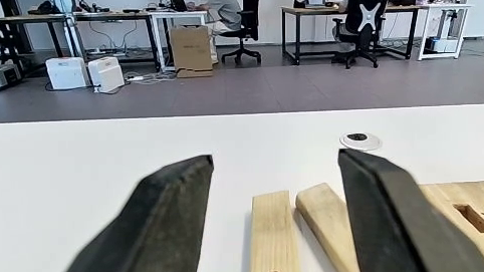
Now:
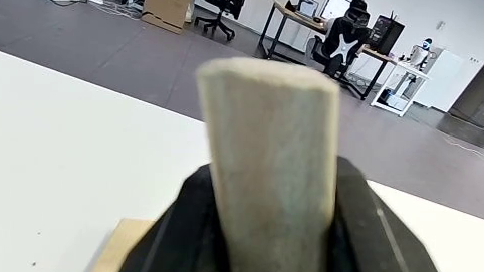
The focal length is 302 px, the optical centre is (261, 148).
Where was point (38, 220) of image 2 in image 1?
hidden
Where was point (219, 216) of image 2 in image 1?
on the gripper
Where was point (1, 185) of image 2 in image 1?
hidden
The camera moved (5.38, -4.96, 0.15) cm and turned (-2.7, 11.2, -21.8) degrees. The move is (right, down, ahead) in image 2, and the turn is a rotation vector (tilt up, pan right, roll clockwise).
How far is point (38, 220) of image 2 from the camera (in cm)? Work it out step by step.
Same point in image 1: hidden, so can't triangulate
Depth by eye ≈ 26.9 cm
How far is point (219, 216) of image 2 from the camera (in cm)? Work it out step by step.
Same point in image 1: it moves with the camera, so can't triangulate
Depth by eye ≈ 6.4 cm
